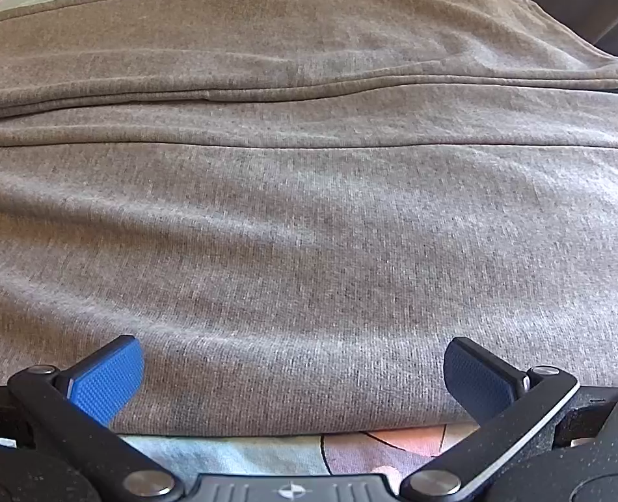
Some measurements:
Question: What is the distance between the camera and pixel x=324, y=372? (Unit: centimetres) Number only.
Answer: 18.6

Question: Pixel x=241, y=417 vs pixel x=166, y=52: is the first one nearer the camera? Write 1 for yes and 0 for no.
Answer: 1

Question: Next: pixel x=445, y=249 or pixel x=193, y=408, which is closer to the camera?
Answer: pixel x=193, y=408

